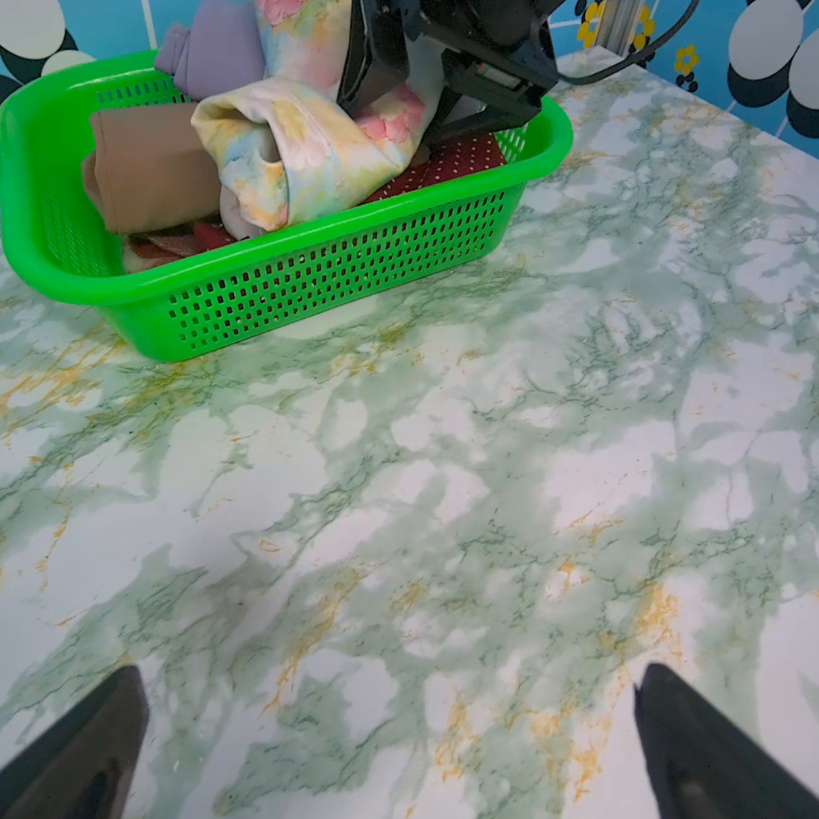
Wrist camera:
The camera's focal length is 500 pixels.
[request] Sighting down the gripper, is the floral cloth near <299, 160> within 50 mm of that line? Answer yes or no.
[reply] no
[request] Would you say the end effector should go up or down, in its camera view, to point directly at the lilac garment near <210, 57>?
[reply] up
[request] Side of the tan garment near <150, 172> with respect to the end effector: left or right?
[reply] left
[request] To center the gripper on the lilac garment near <210, 57>, go left or right?
[reply] left
